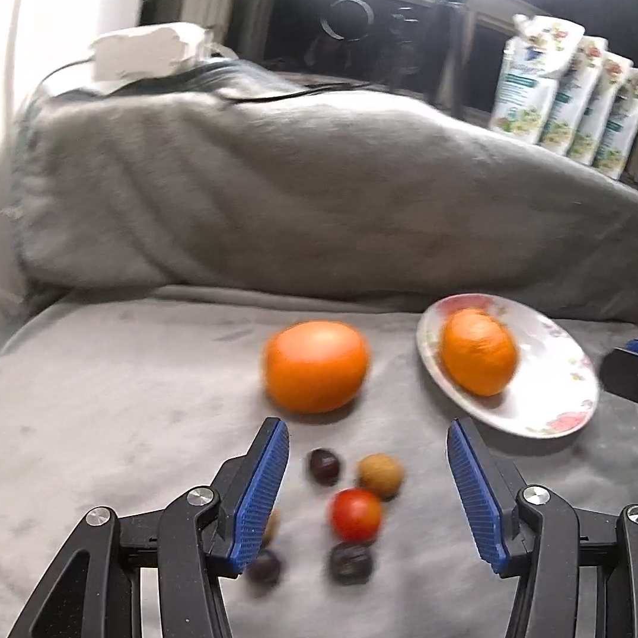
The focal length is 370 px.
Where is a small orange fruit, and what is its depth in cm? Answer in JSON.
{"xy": [479, 350], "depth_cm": 25.7}
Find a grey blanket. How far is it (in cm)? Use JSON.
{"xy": [334, 195], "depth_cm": 28.0}
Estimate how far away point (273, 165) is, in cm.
25.7
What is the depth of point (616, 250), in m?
0.379
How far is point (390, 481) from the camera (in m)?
0.208
